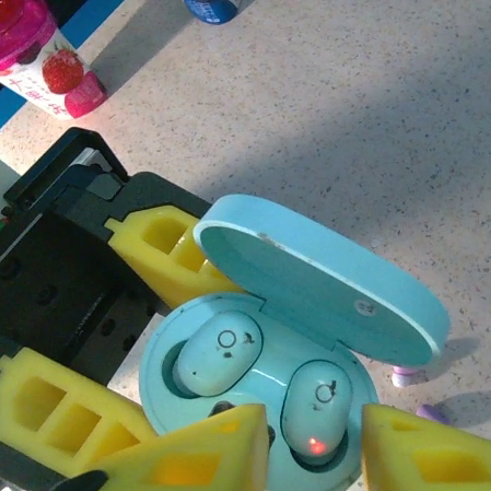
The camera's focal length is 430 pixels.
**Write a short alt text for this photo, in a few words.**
Open light blue earbud case near yellow gripper fingers

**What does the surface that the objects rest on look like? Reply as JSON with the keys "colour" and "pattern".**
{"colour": "light grey-beige", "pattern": "speckled"}

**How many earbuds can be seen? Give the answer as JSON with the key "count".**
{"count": 2}

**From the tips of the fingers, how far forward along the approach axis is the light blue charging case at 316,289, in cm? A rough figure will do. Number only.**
2

